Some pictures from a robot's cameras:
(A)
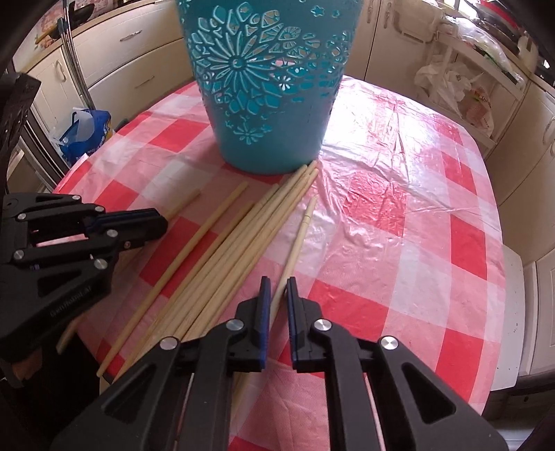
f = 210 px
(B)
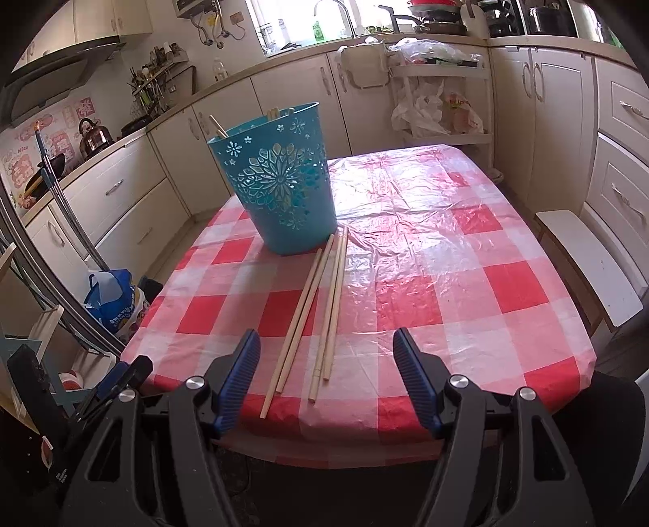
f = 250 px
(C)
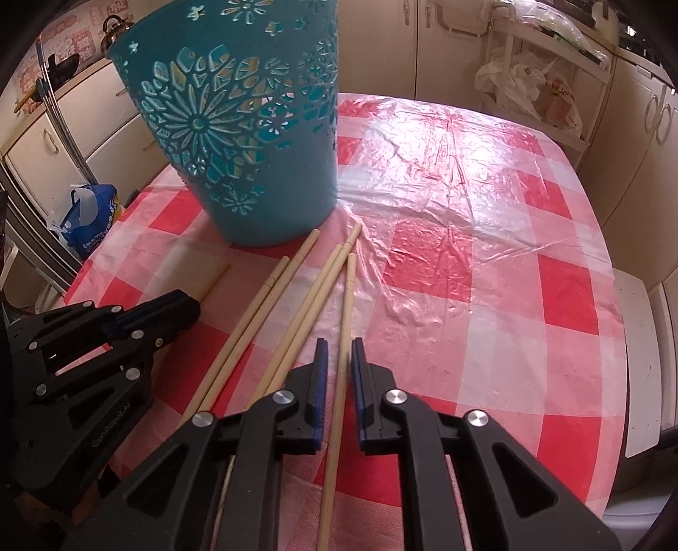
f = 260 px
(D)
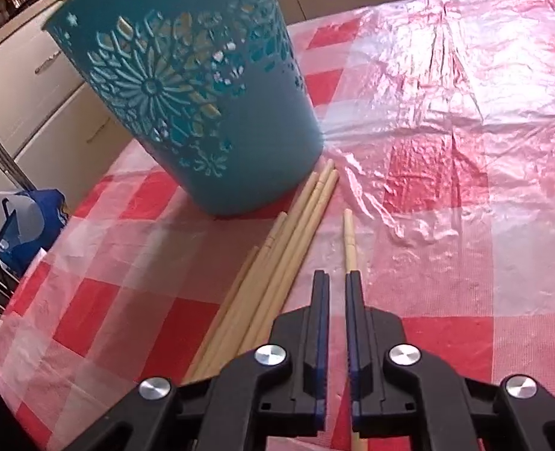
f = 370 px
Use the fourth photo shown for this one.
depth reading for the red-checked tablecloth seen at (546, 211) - 5.2 inches
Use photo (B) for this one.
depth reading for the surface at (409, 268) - 9.4 inches
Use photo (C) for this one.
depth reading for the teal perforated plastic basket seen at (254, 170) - 4.5 inches
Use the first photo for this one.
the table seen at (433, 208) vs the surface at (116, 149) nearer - the table seen at (433, 208)
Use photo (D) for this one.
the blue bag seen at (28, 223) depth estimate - 27.2 inches
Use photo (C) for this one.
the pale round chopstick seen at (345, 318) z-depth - 5.5 inches
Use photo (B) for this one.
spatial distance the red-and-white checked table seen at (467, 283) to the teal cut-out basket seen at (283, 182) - 7.8 inches
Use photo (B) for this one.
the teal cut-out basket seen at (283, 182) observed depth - 9.1 inches
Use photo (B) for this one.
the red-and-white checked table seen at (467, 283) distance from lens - 8.0 inches
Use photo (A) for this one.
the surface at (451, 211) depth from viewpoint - 6.4 inches
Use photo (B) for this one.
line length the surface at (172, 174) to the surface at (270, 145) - 58.9 inches
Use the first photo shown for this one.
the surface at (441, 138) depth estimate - 8.9 inches
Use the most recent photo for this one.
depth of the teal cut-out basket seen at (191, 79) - 6.1 inches
